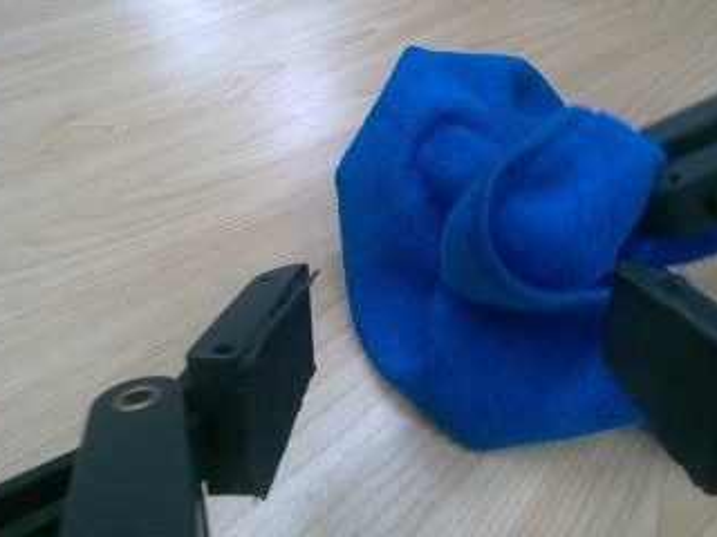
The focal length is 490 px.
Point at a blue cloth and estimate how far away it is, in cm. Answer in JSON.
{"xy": [496, 177], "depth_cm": 12.5}
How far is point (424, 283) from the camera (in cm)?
16.7
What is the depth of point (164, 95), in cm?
25.5
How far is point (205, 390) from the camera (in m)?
0.066
